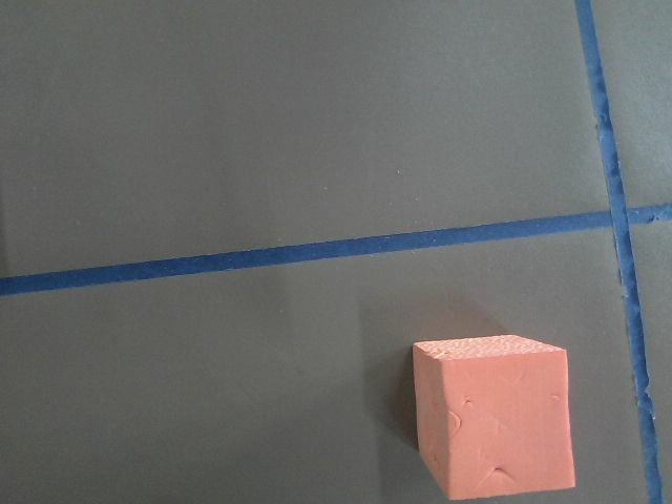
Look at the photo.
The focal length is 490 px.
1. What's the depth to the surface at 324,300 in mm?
280 mm
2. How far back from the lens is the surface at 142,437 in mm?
269 mm
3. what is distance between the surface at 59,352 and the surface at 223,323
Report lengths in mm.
91 mm
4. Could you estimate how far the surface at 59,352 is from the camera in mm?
269 mm
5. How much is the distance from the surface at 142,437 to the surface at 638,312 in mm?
295 mm
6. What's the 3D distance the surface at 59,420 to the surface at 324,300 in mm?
160 mm
